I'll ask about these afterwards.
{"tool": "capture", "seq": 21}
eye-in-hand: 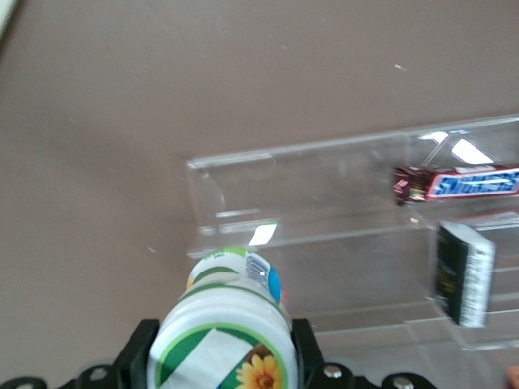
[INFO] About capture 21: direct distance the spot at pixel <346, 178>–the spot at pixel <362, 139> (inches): 1.8
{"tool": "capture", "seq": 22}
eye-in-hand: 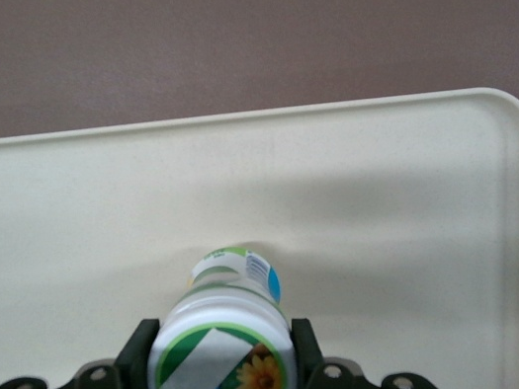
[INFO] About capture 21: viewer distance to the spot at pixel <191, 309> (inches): 5.2
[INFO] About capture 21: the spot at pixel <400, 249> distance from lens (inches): 17.5
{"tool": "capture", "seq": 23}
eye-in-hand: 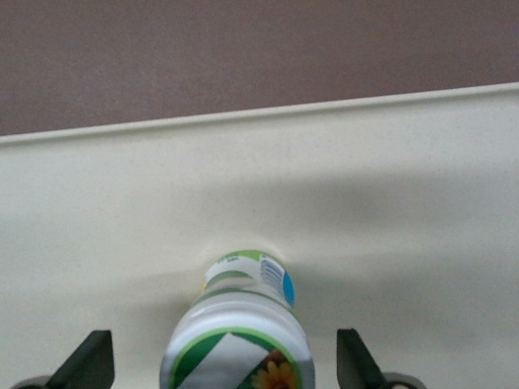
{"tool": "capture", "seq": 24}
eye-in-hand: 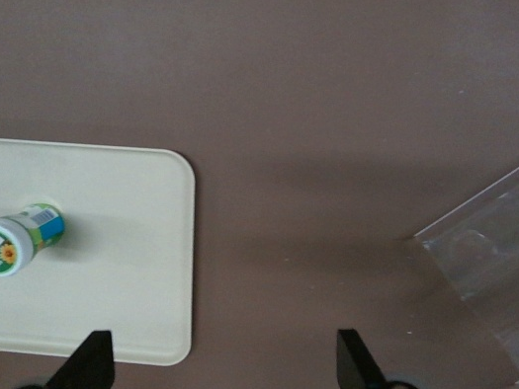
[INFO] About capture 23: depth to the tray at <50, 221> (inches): 8.3
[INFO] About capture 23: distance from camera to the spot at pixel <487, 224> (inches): 8.1
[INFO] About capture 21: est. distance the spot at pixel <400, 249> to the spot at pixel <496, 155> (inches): 5.8
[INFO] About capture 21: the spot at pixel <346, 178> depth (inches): 17.1
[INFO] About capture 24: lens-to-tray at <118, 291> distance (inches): 17.8
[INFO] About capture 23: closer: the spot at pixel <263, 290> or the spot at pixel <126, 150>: spot at pixel <263, 290>
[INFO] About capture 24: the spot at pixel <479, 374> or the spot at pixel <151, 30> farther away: spot at pixel <479, 374>
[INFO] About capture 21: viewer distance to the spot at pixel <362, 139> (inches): 16.7
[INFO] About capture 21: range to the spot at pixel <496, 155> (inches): 16.7
